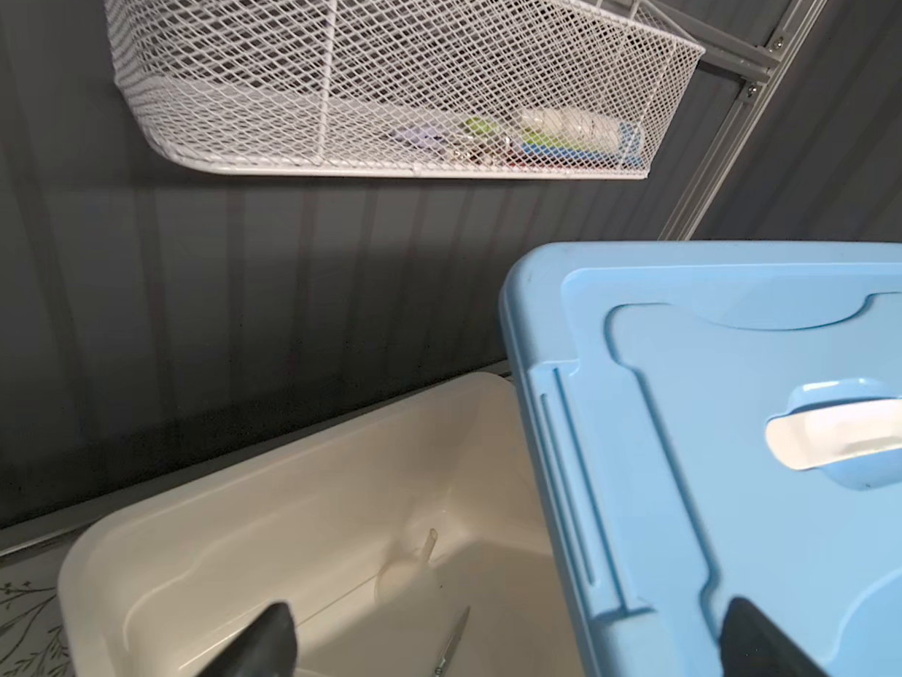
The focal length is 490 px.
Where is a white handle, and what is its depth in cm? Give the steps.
Position in the image: (833, 433)
Edge pixels: (850, 403), (861, 456)
Span in pixels = √((861 - 850)² + (456 - 403)²) = 54 px
True span ≈ 2.6 cm
Distance from the camera = focal length × true span / span in pixels = 490 × 2.6 / 54 = 23.6 cm
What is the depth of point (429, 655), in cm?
43.1
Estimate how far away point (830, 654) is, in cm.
18.2
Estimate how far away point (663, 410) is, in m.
0.218
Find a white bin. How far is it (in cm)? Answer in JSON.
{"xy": [294, 524], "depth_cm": 37.5}
